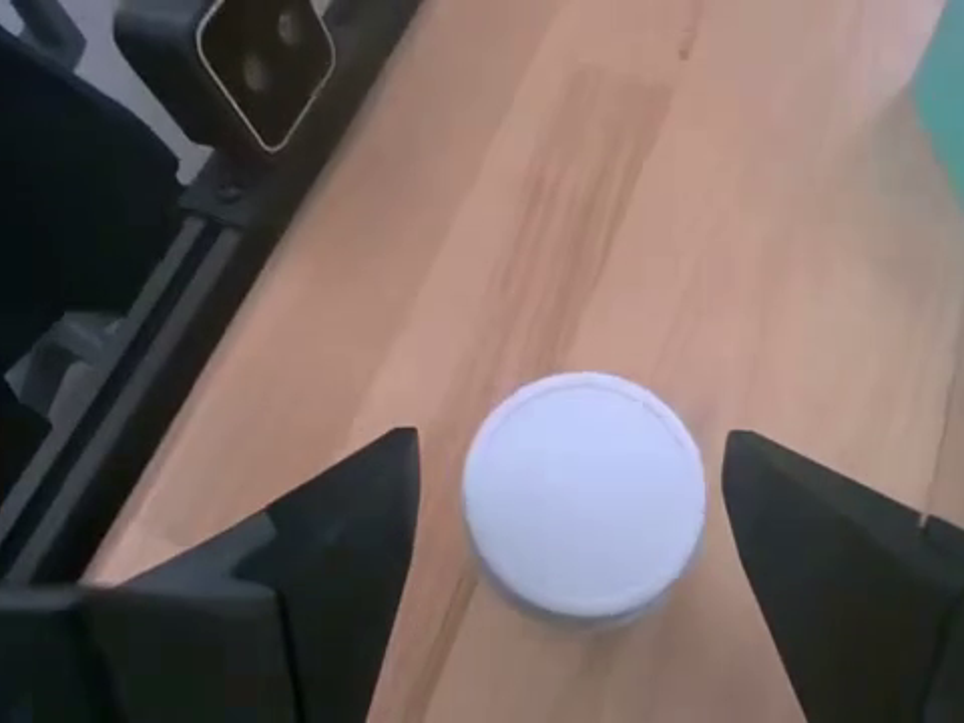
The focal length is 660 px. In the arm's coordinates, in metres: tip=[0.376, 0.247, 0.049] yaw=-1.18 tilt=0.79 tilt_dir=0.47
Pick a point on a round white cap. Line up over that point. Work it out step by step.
Round white cap: pixel (583, 462)
Spot straight below the gripper: (575, 474)
Offset right in the image ≈ 0.001 m
Offset up in the image ≈ -0.003 m
Image right, in the arm's axes = (cos(yaw), sin(yaw)) = (cos(-1.18), sin(-1.18)) = (0.381, -0.925)
Image up, in the arm's axes = (-sin(yaw), cos(yaw)) = (0.925, 0.381)
Move = offset right * image right + offset up * image up = 0.001 * (0.381, -0.925) + (-0.003) * (0.925, 0.381) = (-0.002, -0.002) m
New position = tip + move = (0.376, 0.247) + (-0.002, -0.002) = (0.374, 0.245) m
Length of the move = sqrt((-0.002)^2 + (-0.002)^2) = 0.003 m
Already lined up (within 0.02 m)? 0.003 < 0.02, so yes
